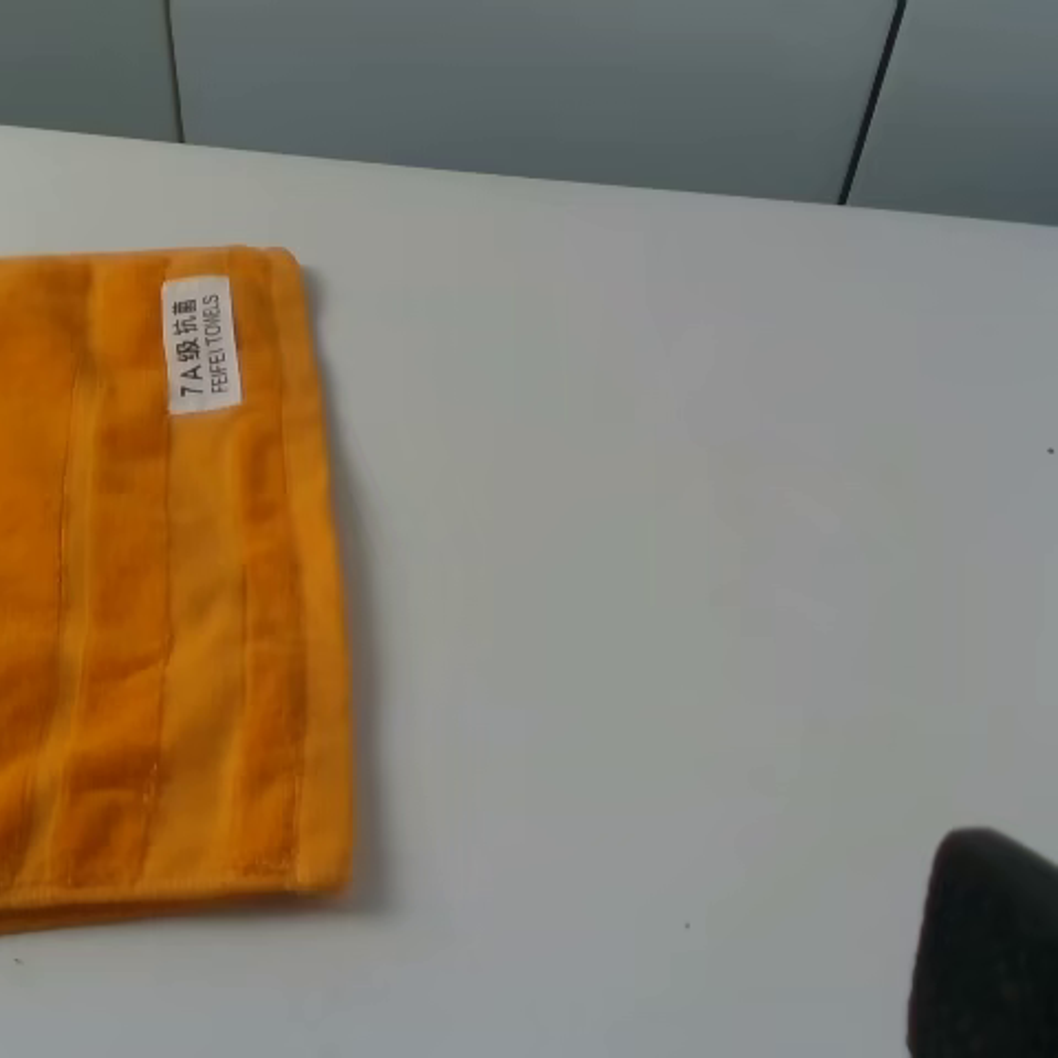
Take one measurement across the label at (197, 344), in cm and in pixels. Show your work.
Actual span ≈ 2.6 cm
Edges: (167, 346), (235, 342)
Apparent span = √((235 - 167)² + (346 - 342)²) = 68 px
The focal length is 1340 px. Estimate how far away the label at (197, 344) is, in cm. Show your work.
Depth = focal length × actual span / apparent span = 1340 × 2.6 / 68 = 51.2 cm
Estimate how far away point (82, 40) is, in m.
0.695
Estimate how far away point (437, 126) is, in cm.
70.6
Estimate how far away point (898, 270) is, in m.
0.565
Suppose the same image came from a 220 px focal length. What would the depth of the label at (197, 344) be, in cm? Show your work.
Depth = focal length × actual span / apparent span = 220 × 2.6 / 68 = 8.4 cm
